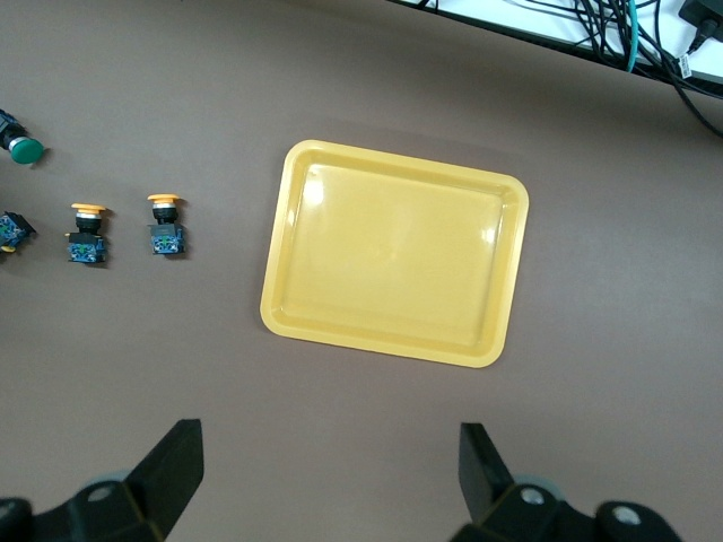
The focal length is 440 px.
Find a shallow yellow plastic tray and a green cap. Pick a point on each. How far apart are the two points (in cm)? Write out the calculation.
Shallow yellow plastic tray: at (395, 251), depth ~ 61.2 cm
Green cap: at (26, 151), depth ~ 57.5 cm
Gap across the image ~ 51.0 cm
Depth gap = 61.2 - 57.5 = 3.7 cm
Total distance = sqrt(gap across the image**2 + depth gap**2) = sqrt(51.0**2 + 3.7**2) = 51.1 cm
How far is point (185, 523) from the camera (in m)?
0.61
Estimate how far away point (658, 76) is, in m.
0.62
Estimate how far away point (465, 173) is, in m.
0.59
